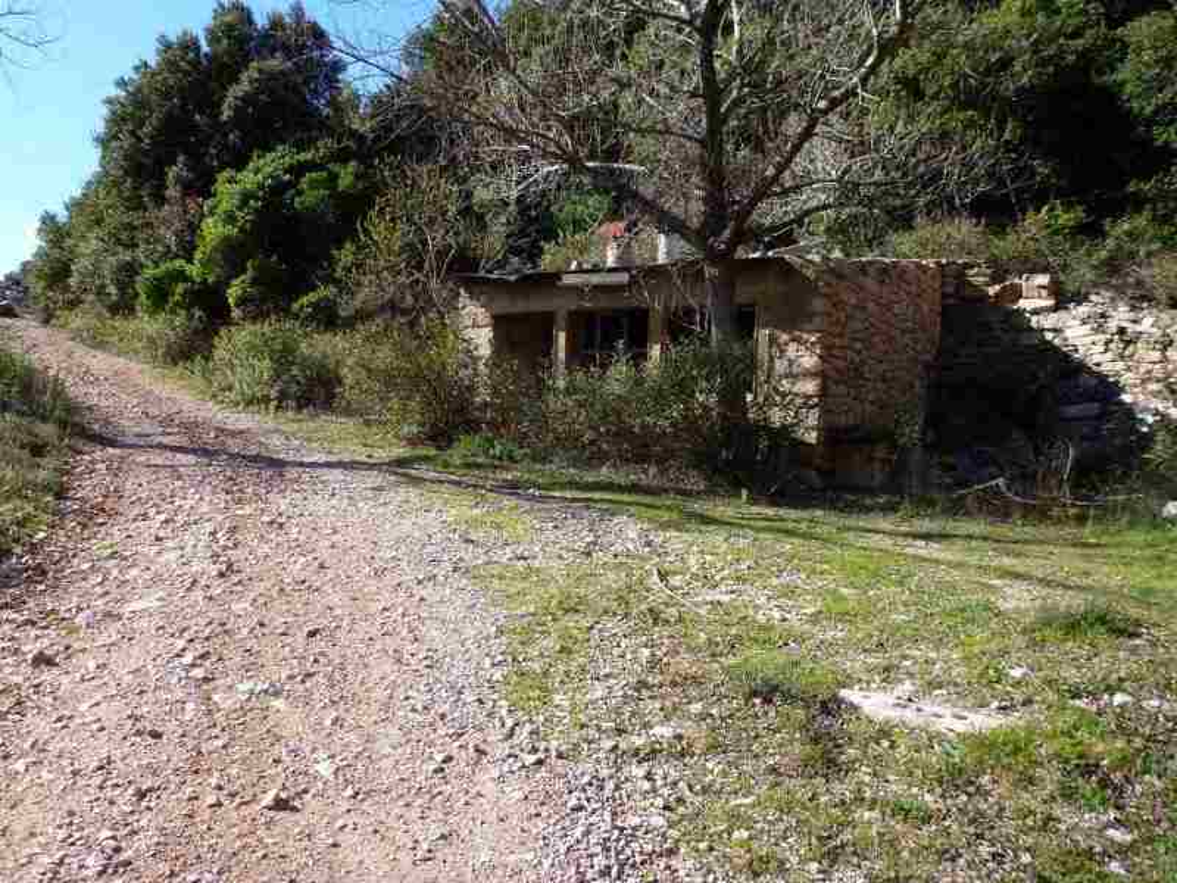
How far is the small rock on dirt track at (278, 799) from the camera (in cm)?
288.5
